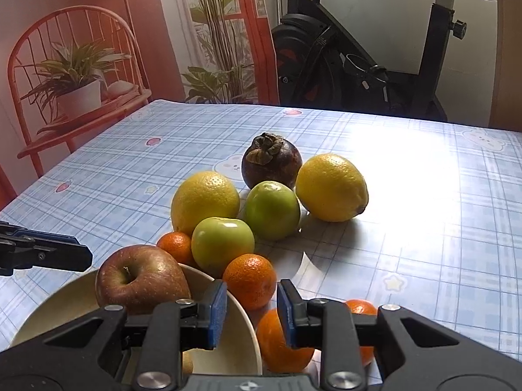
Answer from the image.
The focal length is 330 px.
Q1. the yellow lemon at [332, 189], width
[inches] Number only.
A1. 2.1

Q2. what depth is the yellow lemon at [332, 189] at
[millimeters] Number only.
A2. 250

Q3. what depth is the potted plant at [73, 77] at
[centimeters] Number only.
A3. 80.0

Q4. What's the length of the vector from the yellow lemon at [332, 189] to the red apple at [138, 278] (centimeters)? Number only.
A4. 15.8

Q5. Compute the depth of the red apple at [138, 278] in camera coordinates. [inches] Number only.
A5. 7.3

